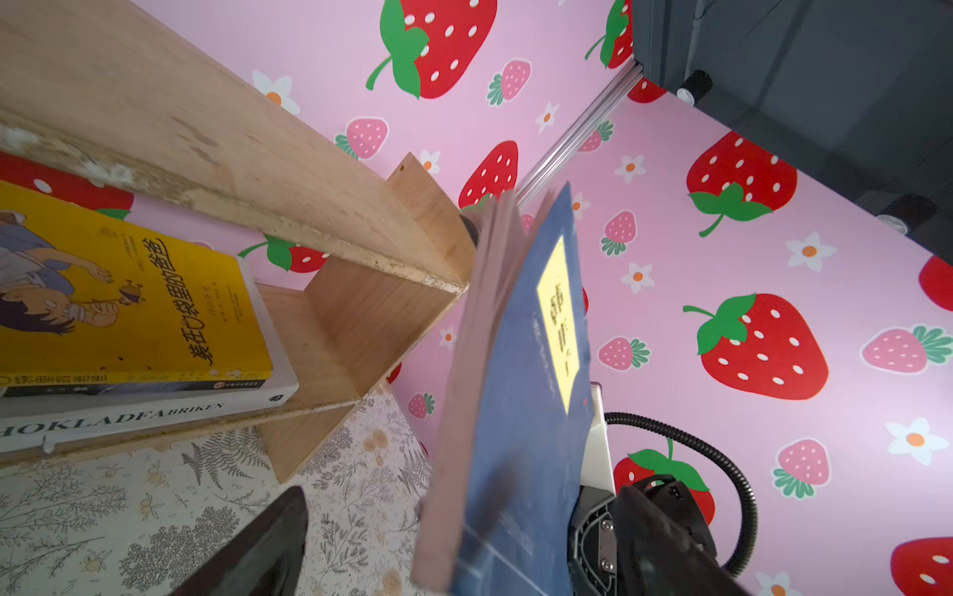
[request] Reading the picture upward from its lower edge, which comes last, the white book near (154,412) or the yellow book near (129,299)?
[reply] The yellow book.
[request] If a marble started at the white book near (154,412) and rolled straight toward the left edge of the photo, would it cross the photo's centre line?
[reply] No.
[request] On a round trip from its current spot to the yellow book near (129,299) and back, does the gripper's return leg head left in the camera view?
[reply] No.
